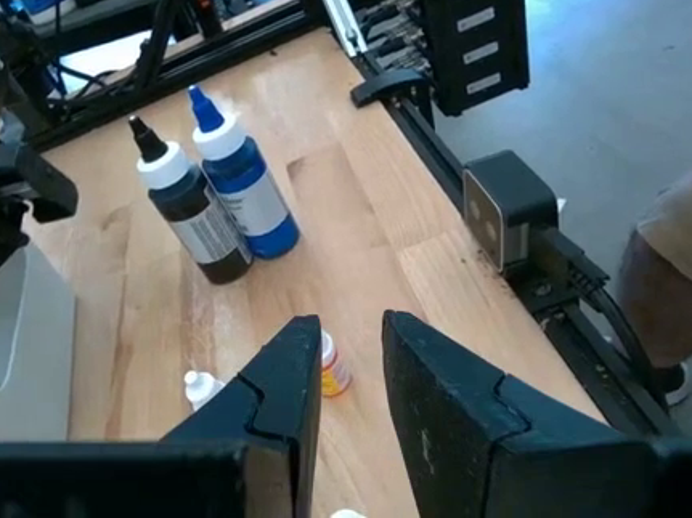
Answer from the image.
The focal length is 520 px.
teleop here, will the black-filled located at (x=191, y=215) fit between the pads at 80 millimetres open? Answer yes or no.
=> yes
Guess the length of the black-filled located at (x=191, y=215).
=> approx. 11.7 centimetres
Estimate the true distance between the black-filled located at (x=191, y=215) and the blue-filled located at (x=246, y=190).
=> approx. 3.5 centimetres
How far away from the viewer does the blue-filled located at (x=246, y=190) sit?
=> approx. 30.9 centimetres
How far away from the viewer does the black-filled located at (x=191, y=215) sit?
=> approx. 30.1 centimetres
